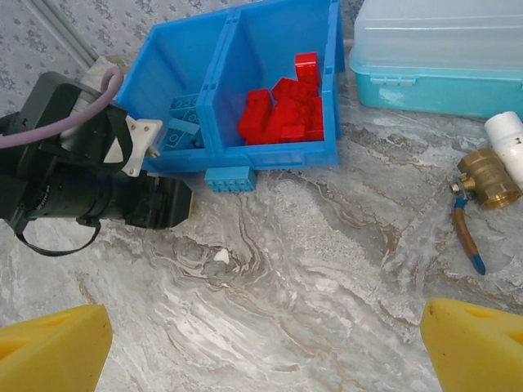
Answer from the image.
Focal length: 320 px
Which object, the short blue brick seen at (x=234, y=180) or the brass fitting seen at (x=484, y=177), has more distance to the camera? The short blue brick
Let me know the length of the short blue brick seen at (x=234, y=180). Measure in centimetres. Around 6.8 cm
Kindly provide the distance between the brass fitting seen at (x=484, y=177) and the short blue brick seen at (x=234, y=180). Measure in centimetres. Around 27.9 cm
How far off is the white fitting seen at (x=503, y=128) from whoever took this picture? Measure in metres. Around 0.335 m
